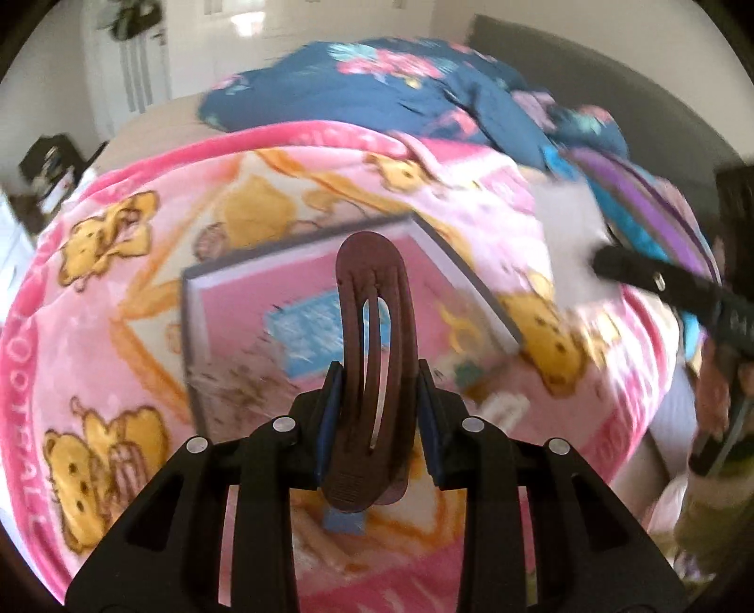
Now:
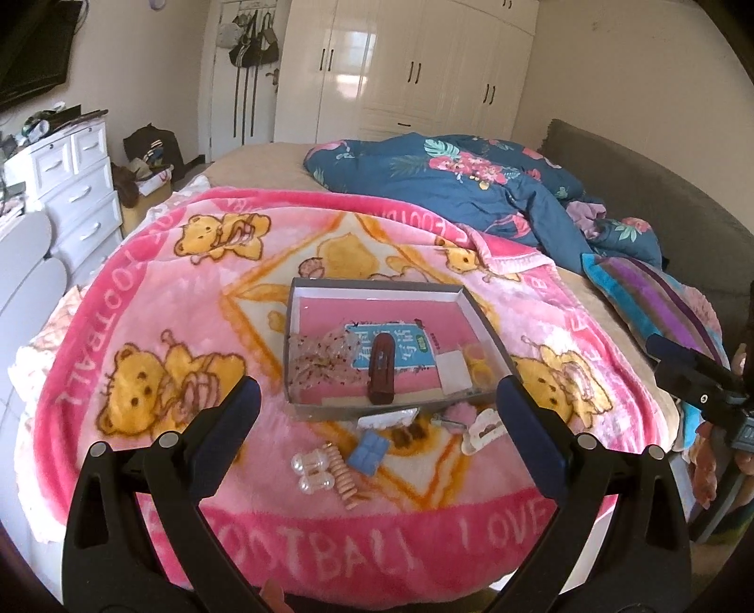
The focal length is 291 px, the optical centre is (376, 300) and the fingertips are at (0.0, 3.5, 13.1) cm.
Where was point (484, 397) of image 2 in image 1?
[481, 376]
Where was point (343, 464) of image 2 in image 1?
[320, 534]
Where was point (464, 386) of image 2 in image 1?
[448, 361]
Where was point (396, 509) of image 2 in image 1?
[403, 558]
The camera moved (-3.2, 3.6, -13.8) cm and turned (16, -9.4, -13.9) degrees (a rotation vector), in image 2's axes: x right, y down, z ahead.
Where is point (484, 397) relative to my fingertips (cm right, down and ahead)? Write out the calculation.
Same point in image 1: (481, 376)
Lens distortion: small
With the camera's turn undone = (481, 376) rotated by (-16, 9.4, 13.9) degrees = (521, 519)
Disparity in y = 519 − 397 = 122 px
Pixels from centre = 519 − 300 = 219 px
Depth = (focal length × move down − pixels from centre × move ahead) ÷ disparity = (291 × 3.6 − 219 × (-13.8)) ÷ 122 = (1047.6 − (-3022.2)) ÷ 122 = 4069.8 ÷ 122 = 33.4 cm
Right of the camera ≈ 13.6 cm
Down from the camera ≈ 12.3 cm
Offset = (right, down, depth) − fingertips = (13.6, 12.3, 33.4) − (0.0, 3.5, 13.1) = (13.6, 8.8, 20.3) cm
Between the fingers? no
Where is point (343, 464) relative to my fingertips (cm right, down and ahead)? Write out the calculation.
Same point in image 1: (320, 534)
Lens distortion: too large to triangulate
Estimated depth ≈ 25.7 cm
Right of the camera ≈ -3.4 cm
Down from the camera ≈ 16.4 cm
Offset = (right, down, depth) − fingertips = (-3.4, 16.4, 25.7) − (0.0, 3.5, 13.1) = (-3.4, 12.9, 12.6) cm
Between the fingers? no
